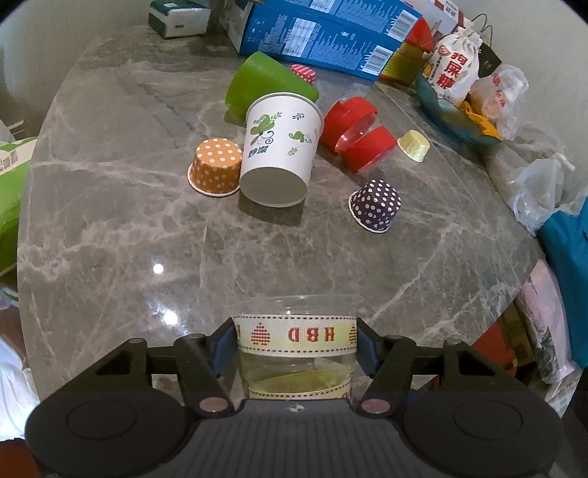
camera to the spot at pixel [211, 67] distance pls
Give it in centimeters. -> 30.4 cm
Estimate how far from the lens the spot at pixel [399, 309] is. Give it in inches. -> 8.6 in
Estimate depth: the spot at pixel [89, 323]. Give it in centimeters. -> 13.4 cm
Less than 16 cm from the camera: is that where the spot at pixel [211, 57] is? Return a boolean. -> False
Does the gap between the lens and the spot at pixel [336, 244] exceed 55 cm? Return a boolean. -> False
